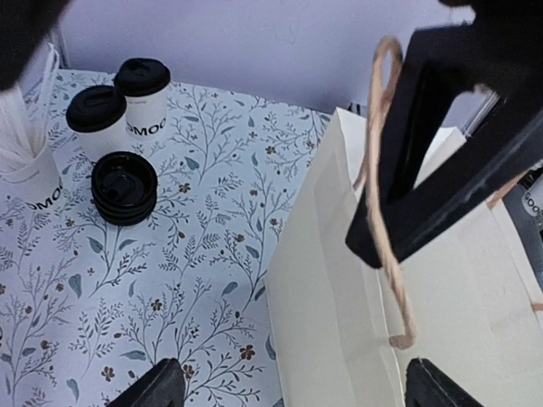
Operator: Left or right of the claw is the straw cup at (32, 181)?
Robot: Left
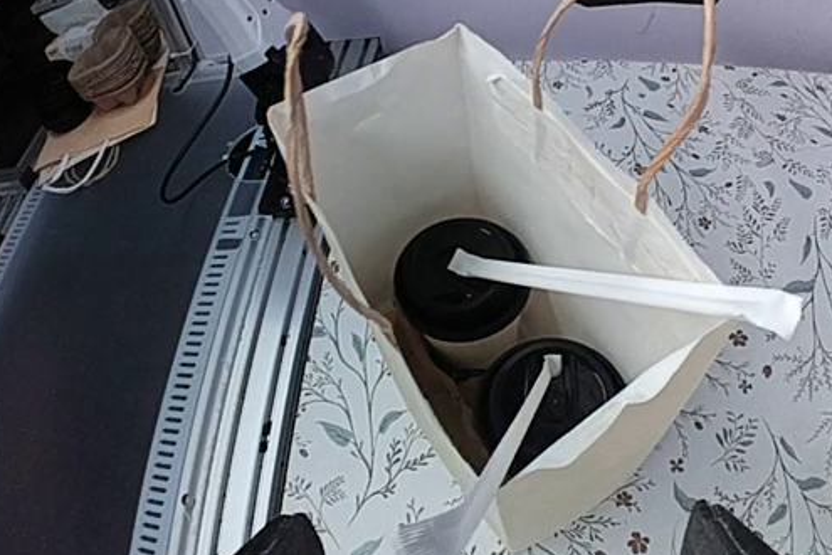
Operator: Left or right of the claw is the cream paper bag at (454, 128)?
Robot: Left
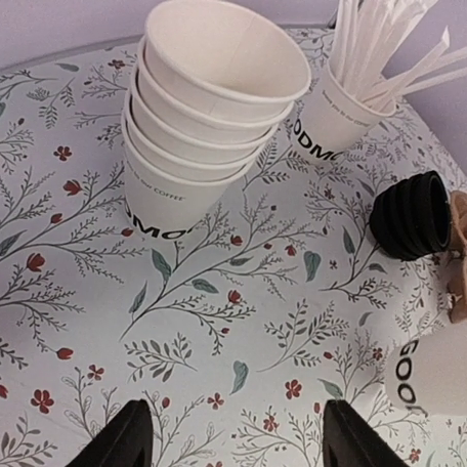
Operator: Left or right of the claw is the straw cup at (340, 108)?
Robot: Right
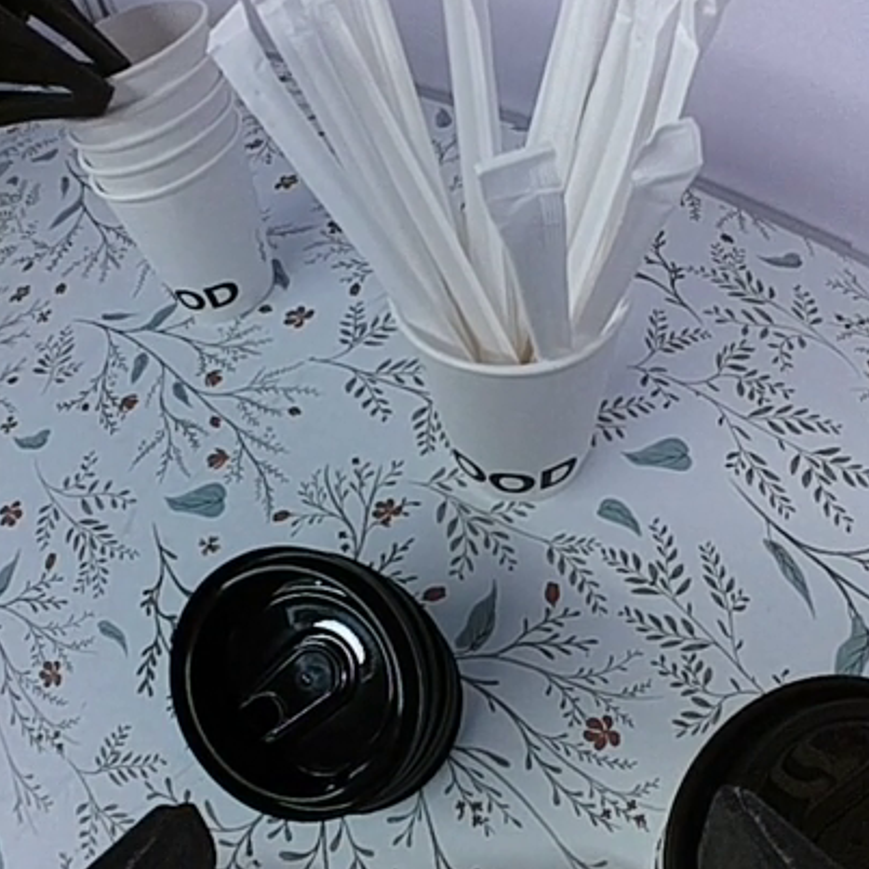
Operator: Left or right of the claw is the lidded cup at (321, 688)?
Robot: Left
